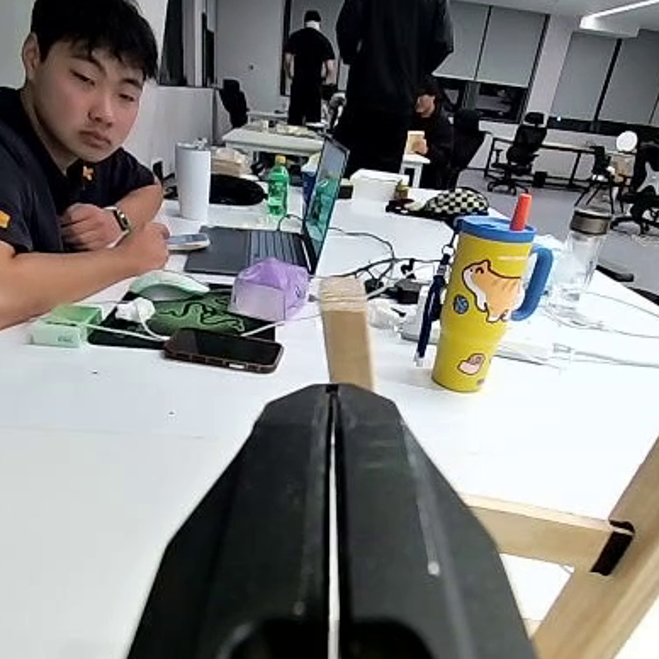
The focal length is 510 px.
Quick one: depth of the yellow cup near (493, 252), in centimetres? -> 57 cm.
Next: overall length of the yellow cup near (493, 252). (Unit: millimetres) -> 206 mm.
